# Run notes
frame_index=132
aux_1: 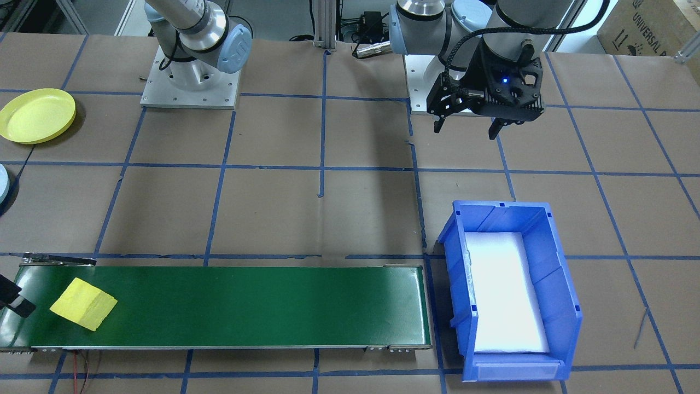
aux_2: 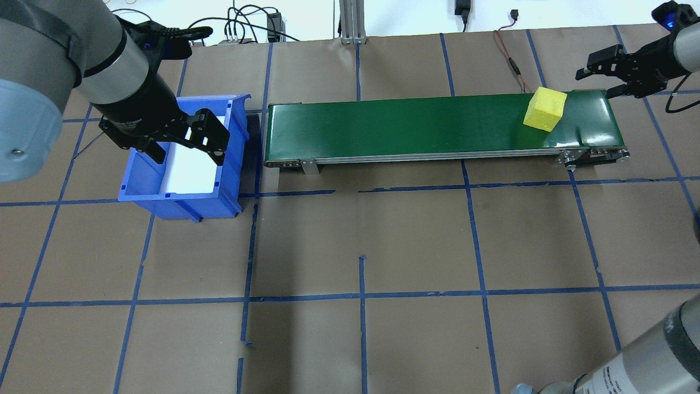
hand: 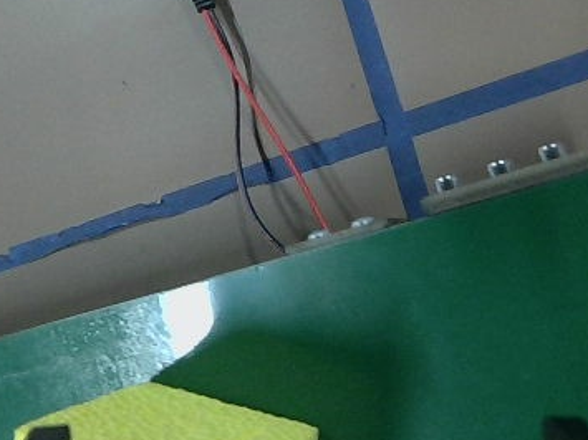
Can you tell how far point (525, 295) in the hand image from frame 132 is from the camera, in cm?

20.4 cm

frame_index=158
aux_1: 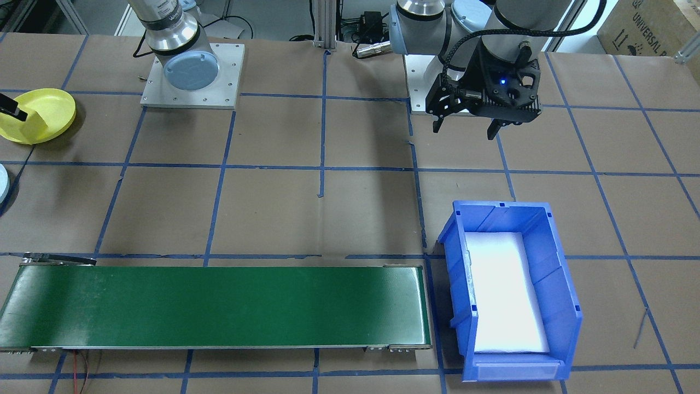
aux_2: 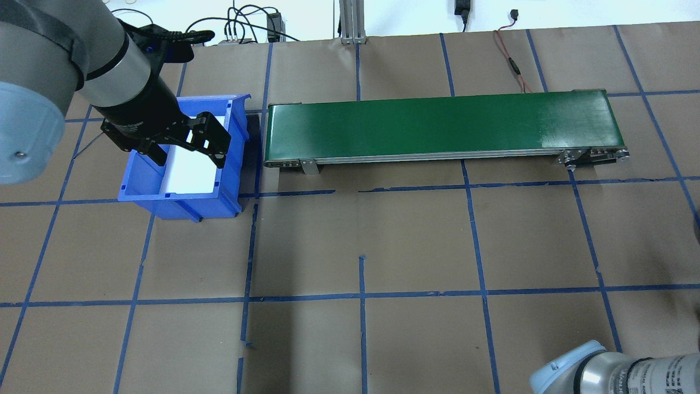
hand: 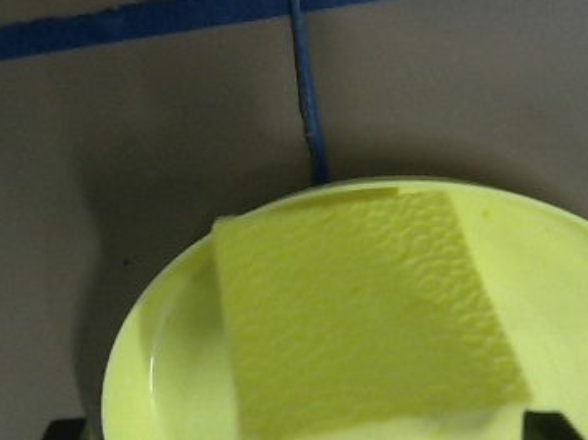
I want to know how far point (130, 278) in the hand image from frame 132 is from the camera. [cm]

33.3 cm

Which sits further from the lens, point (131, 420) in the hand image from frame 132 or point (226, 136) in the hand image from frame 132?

point (226, 136) in the hand image from frame 132

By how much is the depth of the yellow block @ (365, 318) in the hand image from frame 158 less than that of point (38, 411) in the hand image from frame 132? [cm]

7.8 cm

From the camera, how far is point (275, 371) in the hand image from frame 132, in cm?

23.1 cm

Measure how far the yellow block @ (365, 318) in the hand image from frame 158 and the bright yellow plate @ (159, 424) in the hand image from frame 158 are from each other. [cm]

11.6 cm

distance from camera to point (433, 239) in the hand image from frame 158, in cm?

20.2 cm

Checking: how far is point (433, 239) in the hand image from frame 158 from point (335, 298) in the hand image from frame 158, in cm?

3.2 cm

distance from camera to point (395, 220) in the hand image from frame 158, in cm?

20.6 cm

